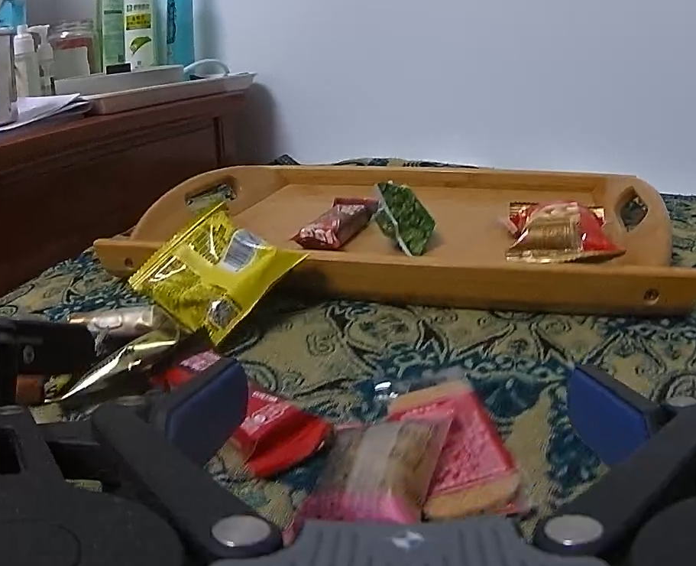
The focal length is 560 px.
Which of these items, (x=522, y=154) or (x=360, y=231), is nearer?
(x=360, y=231)

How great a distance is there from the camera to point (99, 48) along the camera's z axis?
741mm

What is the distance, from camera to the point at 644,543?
5.2 centimetres

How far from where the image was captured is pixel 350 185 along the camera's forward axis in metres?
0.55

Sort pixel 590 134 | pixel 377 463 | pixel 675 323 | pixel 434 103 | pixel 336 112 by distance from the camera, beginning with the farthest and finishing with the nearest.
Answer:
pixel 336 112 > pixel 434 103 > pixel 590 134 > pixel 675 323 > pixel 377 463

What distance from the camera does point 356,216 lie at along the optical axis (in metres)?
0.40

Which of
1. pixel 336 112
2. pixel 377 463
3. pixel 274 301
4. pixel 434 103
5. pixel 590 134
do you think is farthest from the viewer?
pixel 336 112

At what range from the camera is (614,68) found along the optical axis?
23.00 inches

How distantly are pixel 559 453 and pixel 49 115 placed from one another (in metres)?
0.52

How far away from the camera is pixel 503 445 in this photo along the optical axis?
0.622ft

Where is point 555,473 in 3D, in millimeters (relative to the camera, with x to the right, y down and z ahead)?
(70, 68, 182)

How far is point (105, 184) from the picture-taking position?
53.7cm

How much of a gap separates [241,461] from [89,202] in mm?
410

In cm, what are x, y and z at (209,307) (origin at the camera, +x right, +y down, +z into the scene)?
(-7.0, 1.3, 28.1)

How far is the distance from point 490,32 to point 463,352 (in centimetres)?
51.2

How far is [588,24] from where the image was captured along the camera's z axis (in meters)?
0.58

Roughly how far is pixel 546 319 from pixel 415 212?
0.11 m

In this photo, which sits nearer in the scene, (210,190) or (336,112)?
(210,190)

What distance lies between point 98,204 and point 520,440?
1.566 feet

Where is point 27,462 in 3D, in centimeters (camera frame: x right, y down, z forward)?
(-4.7, 2.7, 7.1)

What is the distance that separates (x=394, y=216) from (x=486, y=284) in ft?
0.28

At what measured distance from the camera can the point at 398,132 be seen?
72.5cm

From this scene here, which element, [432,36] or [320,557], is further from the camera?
[432,36]
